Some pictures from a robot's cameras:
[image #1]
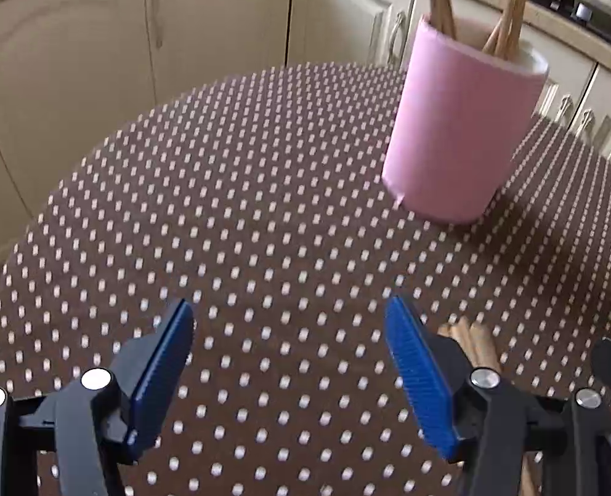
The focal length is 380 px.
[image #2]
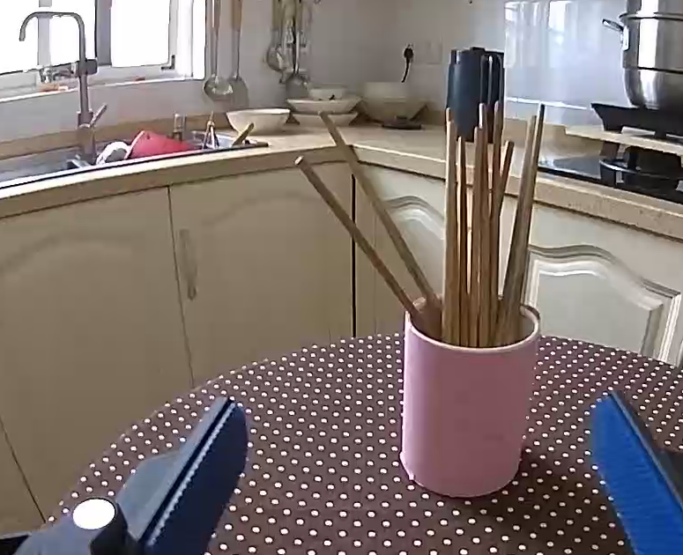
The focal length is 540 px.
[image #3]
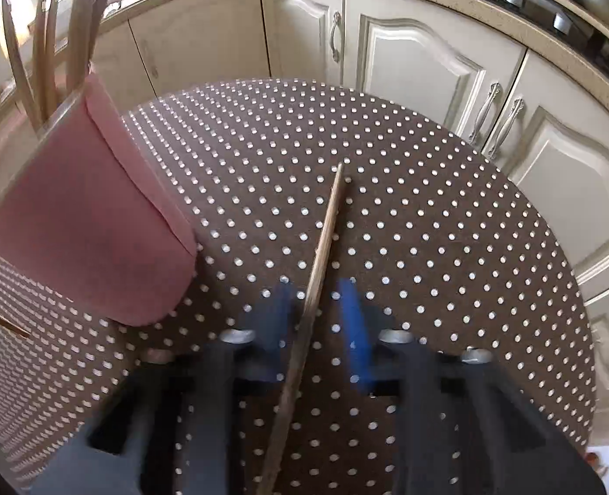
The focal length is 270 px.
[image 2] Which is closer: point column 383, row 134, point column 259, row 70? In the comparison between point column 383, row 134 and point column 259, row 70, the closer to the camera is point column 383, row 134.
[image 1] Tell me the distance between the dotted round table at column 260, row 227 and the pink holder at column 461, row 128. A straight line from the dotted round table at column 260, row 227 to the pink holder at column 461, row 128 would be 12.6 cm long.
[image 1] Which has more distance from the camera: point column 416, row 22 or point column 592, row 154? Between point column 592, row 154 and point column 416, row 22, the more distant from the lens is point column 416, row 22.
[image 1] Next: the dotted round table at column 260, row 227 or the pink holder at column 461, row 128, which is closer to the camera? Looking at the dotted round table at column 260, row 227 and the pink holder at column 461, row 128, what sits nearer the lens is the pink holder.
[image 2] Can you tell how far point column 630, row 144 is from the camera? The depth of point column 630, row 144 is 81.8 cm.
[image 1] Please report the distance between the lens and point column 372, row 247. The range from the camera to point column 372, row 247 is 21.6 cm.
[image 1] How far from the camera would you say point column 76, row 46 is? Measured from the camera, point column 76, row 46 is 63.5 cm away.
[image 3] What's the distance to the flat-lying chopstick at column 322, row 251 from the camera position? Relative to the camera, the flat-lying chopstick at column 322, row 251 sits at a depth of 13.4 cm.
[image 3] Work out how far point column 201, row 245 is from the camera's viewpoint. The range from the camera to point column 201, row 245 is 14.6 cm.
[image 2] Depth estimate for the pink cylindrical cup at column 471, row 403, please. Looking through the camera, the pink cylindrical cup at column 471, row 403 is about 29.9 cm away.
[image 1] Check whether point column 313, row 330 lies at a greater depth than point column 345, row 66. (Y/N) N
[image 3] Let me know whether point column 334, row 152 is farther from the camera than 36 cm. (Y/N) N
